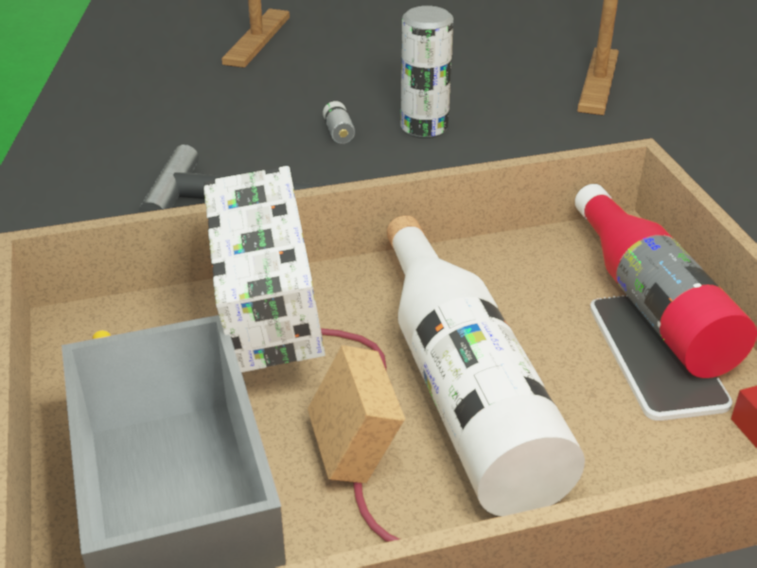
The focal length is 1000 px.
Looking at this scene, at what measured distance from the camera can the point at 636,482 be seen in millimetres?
714

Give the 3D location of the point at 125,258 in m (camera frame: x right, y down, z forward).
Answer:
(-0.218, -0.022, 0.865)

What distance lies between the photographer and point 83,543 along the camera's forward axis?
0.566 meters

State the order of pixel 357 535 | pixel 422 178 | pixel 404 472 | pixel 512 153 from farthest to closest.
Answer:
pixel 512 153, pixel 422 178, pixel 404 472, pixel 357 535

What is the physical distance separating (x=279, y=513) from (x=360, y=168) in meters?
0.537

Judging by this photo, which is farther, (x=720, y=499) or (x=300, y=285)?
(x=300, y=285)

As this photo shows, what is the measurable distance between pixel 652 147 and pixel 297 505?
1.611 ft

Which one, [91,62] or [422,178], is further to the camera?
[91,62]

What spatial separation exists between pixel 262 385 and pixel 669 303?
325 mm

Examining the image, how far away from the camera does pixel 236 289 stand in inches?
27.30

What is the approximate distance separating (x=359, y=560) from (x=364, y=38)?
0.888 metres

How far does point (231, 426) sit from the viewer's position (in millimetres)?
753

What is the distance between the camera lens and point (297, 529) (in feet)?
2.233

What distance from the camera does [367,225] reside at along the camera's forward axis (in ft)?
2.999

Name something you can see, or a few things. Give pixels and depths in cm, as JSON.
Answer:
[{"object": "can", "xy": [426, 71], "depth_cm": 105.6}, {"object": "battery", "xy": [339, 122], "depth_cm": 108.6}]

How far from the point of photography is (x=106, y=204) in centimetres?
100.5

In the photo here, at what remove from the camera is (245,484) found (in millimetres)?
708

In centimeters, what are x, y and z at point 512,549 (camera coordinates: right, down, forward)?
(8.0, 15.9, 60.1)
